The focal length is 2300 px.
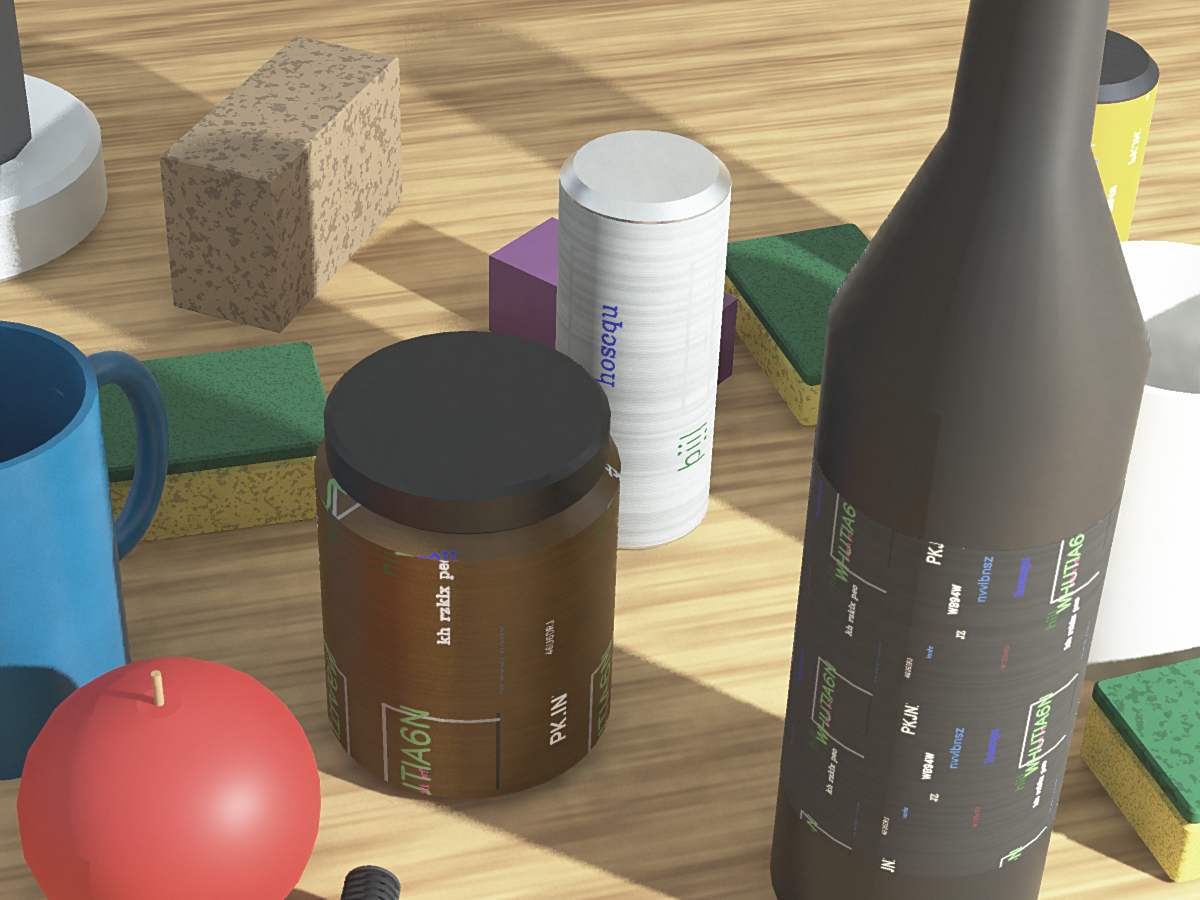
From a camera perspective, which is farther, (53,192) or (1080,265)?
(53,192)

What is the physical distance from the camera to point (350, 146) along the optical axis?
0.883 metres

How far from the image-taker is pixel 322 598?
66.1 cm

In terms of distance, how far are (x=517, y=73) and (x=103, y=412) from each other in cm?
34.2

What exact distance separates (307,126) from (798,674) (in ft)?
1.165

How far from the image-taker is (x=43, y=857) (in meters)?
0.590

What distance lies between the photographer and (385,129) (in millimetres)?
911

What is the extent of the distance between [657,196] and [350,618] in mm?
159

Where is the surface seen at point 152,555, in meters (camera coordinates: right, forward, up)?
(-0.148, 0.758, -0.035)

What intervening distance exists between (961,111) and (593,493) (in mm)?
175

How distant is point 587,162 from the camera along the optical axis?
0.706m

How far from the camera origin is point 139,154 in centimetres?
97.1

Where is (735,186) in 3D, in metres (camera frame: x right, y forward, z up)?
(0.057, 0.964, 0.111)

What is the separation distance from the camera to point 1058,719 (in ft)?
1.908

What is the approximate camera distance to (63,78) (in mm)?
1023

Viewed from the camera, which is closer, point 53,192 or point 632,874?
point 632,874

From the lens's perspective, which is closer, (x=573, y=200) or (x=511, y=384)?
(x=511, y=384)
